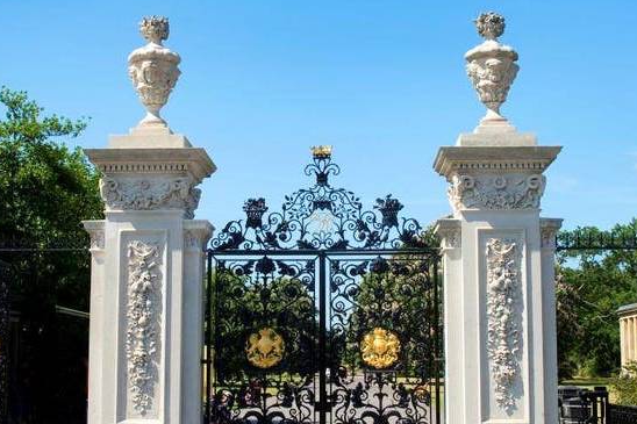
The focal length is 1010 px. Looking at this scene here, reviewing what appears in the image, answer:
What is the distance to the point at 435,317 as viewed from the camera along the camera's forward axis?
13.7m

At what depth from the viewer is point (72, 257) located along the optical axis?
22.1m

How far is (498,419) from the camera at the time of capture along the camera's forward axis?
42.1 ft

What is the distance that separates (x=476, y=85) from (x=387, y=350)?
382cm

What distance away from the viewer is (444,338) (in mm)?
13337

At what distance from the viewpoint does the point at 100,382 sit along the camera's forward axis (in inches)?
515

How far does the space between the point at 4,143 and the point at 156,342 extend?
12909mm

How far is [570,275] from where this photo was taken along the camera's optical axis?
63.2 meters

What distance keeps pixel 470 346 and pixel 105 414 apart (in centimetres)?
478

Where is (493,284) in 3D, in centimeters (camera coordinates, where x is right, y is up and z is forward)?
(228, -94, 1306)

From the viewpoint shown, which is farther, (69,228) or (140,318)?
(69,228)

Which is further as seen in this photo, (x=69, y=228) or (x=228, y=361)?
(x=69, y=228)

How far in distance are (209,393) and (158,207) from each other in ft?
8.34

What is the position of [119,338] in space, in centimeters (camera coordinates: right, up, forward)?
(-258, -164, 1309)

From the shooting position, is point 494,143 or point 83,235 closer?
point 494,143

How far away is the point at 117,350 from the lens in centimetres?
1307

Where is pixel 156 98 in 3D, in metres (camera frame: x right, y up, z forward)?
(-2.22, 1.56, 13.85)

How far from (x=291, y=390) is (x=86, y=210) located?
37.7ft

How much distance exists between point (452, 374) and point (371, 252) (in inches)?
77.3

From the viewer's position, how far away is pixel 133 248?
13.3 m

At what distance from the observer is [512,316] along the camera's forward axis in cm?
1303
